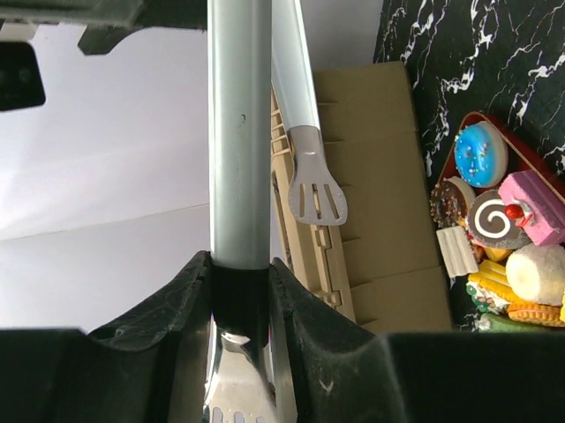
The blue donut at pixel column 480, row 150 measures 2.3 in across.
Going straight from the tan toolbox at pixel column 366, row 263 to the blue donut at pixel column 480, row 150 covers 8.5 in.
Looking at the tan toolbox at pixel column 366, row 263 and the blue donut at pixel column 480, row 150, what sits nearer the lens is the blue donut.
